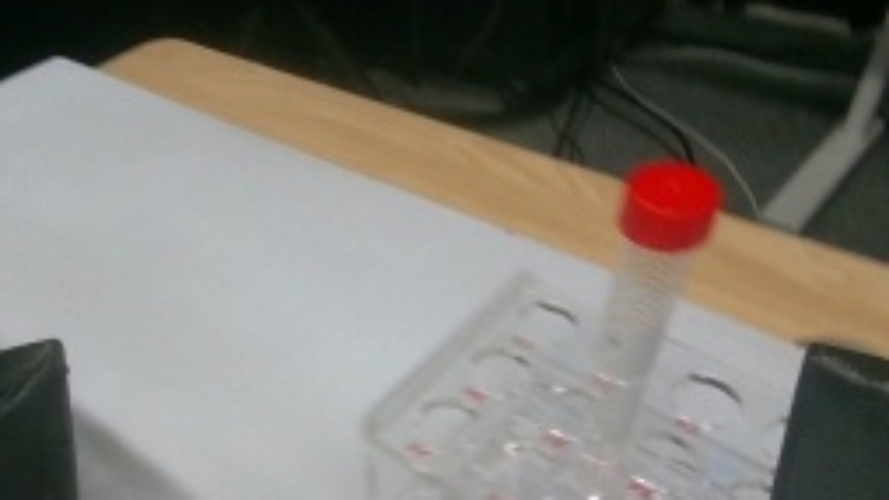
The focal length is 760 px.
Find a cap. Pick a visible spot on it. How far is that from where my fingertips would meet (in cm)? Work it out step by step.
Where the fingertips would meet: at (405, 375), depth ~ 11.2 cm
Cap: at (673, 194), depth ~ 17.0 cm
Forward = object depth - fingertip depth = 17.0 - 11.2 = 5.8 cm
Right of the fingertips ~ 6.5 cm
Down from the fingertips ~ -3.7 cm
Distance = sqrt(forward**2 + right**2 + down**2) = sqrt(5.8**2 + 6.5**2 + (-3.7)**2) = 9.5 cm
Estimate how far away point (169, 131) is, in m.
0.479
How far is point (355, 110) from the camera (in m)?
0.516
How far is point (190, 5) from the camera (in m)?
1.519
